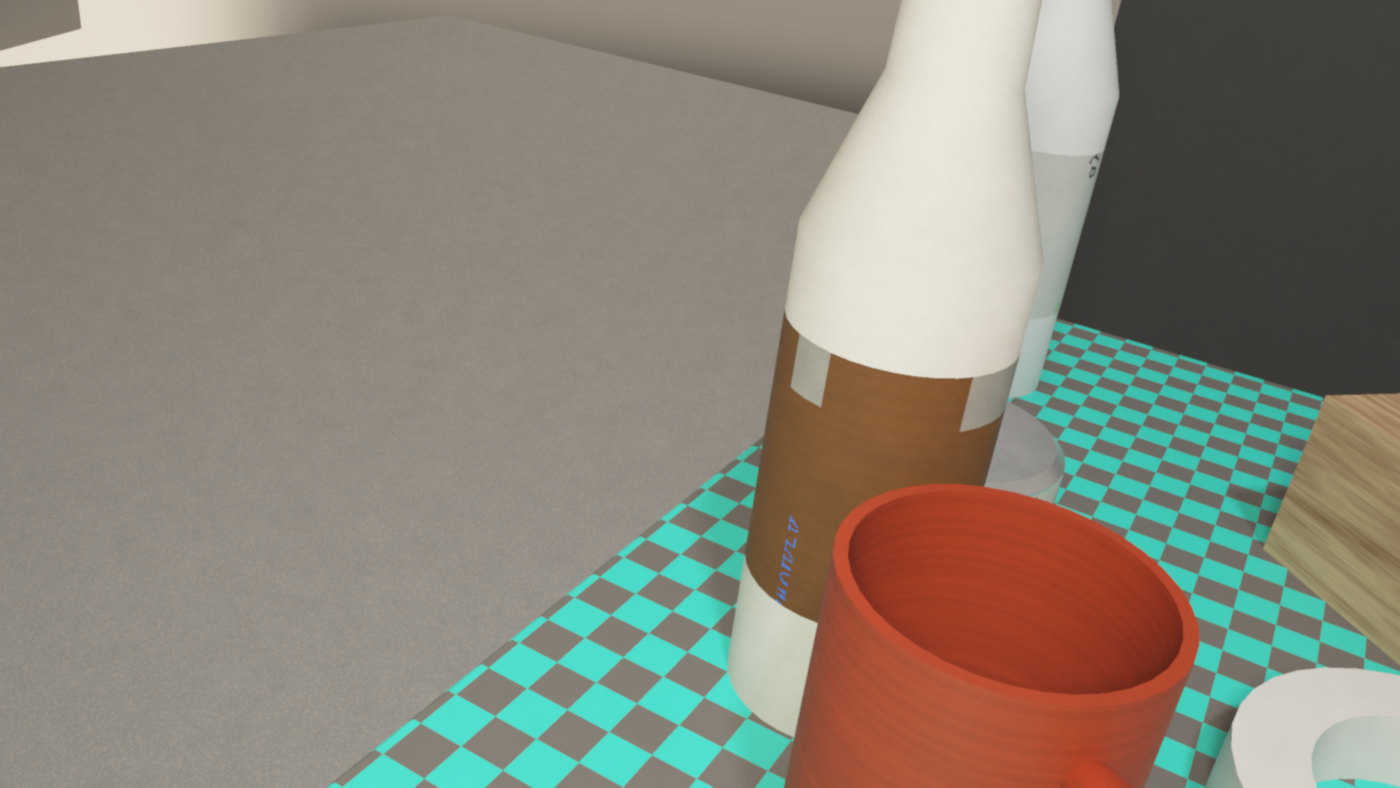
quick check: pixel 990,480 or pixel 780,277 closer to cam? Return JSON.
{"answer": "pixel 990,480"}
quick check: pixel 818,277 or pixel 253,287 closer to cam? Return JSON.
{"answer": "pixel 818,277"}
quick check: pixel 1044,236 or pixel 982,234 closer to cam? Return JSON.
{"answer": "pixel 982,234"}
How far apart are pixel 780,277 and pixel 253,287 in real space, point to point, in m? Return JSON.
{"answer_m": 1.392}
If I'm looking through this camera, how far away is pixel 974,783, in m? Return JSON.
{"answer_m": 0.208}
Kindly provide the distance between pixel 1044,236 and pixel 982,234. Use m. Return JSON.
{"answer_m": 0.258}
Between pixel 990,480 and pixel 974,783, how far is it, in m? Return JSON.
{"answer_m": 0.191}
